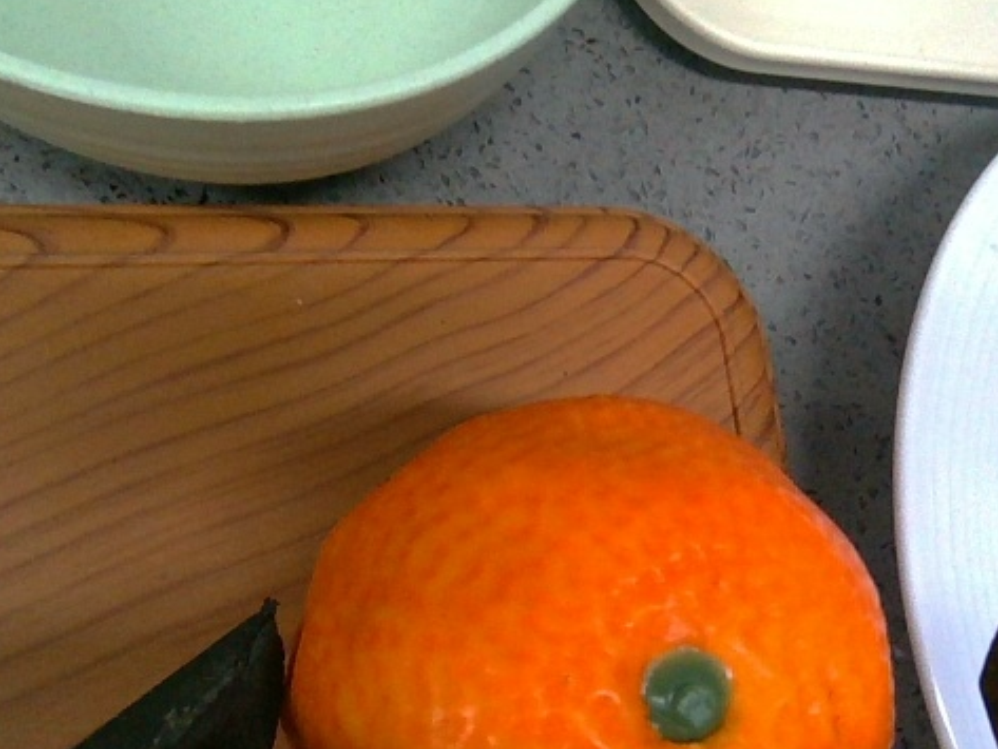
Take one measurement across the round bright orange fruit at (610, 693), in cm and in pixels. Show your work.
Real size: about 6.4 cm
Endpoints: (290, 693), (893, 693)
Size in the image = 893 - 290 = 603 px
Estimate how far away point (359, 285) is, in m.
0.151
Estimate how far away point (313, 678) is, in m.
0.086
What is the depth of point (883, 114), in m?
0.208
